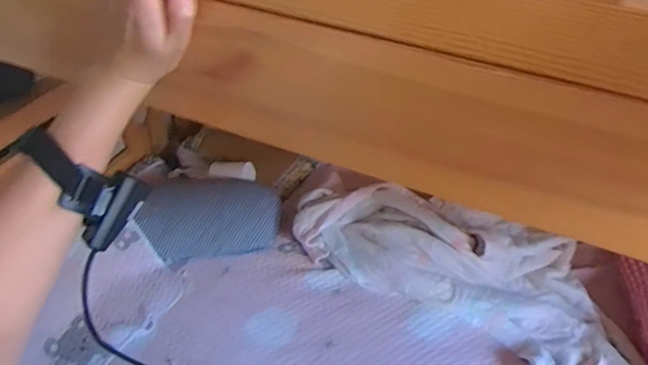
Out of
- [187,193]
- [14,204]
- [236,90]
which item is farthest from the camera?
[187,193]

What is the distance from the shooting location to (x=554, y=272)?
1.329m

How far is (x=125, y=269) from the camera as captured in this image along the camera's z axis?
4.480 ft

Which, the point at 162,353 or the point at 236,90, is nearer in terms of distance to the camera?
the point at 236,90

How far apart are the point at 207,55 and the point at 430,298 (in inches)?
41.52

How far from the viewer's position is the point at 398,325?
1304 mm

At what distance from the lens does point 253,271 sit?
4.654 feet

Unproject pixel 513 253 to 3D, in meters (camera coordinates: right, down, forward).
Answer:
(0.495, 0.185, 1.334)

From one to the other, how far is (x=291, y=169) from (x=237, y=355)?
2.055 ft

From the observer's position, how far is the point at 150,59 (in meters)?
0.402

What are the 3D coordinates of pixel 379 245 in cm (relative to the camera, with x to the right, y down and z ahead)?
(15.9, 17.8, 145.3)

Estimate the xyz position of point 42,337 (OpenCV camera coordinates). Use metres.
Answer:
(-0.672, 0.369, 1.213)

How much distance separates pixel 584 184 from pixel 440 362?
3.174ft

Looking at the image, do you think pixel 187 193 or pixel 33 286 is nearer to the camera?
pixel 33 286

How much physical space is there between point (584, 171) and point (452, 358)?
3.215ft

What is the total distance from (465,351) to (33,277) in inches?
42.68

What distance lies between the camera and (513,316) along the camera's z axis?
4.112 feet

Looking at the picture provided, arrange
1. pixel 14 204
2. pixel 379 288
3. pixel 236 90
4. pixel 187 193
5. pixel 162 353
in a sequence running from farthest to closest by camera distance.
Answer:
pixel 187 193
pixel 379 288
pixel 162 353
pixel 236 90
pixel 14 204

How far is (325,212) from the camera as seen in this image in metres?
1.436

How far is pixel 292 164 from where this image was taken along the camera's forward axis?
166.2 cm

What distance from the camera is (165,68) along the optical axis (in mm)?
415

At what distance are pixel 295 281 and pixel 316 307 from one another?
0.096m

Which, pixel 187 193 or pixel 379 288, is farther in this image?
pixel 187 193
